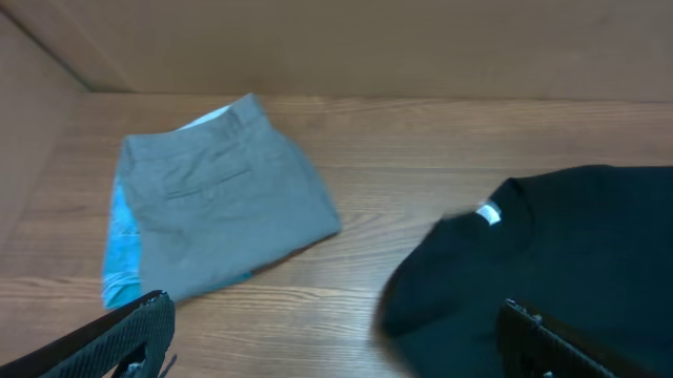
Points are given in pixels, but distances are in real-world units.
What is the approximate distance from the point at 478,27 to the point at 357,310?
467 millimetres

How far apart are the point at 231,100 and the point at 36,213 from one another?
1.272ft

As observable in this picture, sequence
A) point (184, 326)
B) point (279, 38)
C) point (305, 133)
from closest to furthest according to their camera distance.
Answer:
point (184, 326) → point (279, 38) → point (305, 133)

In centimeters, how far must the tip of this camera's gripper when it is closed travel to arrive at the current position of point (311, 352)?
42.5

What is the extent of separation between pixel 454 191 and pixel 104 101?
2.315 ft

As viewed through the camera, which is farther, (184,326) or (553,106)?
(553,106)

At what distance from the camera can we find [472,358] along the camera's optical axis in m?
0.458

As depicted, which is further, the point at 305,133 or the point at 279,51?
the point at 305,133

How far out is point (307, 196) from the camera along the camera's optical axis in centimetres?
51.6

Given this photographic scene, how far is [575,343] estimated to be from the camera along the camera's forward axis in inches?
2.63

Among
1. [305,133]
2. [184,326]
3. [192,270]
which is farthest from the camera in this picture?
[305,133]

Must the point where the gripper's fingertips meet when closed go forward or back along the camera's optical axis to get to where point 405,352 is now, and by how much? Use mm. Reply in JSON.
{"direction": "forward", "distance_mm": 369}

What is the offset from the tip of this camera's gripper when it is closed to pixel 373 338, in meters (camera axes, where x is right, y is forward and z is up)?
(0.051, 0.384, -0.176)

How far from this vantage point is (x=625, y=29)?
523mm

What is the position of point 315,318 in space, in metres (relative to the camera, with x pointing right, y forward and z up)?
(-0.032, 0.493, -0.186)

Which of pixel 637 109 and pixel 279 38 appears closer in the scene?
pixel 279 38

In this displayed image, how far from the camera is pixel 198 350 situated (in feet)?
1.559

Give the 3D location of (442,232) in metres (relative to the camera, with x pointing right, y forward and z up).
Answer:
(0.165, 0.544, -0.068)

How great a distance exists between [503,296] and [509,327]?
0.473m

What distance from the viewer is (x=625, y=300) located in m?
0.497

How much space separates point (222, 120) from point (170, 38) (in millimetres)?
176

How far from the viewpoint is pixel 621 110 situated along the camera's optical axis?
658mm

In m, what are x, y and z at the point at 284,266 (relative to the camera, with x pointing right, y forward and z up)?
(-0.083, 0.528, -0.118)

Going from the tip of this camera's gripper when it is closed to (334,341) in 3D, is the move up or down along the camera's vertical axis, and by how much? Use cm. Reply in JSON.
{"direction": "down", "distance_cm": 18.0}

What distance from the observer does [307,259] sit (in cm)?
53.2

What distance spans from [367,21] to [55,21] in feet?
1.625

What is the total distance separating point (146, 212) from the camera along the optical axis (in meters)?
0.478
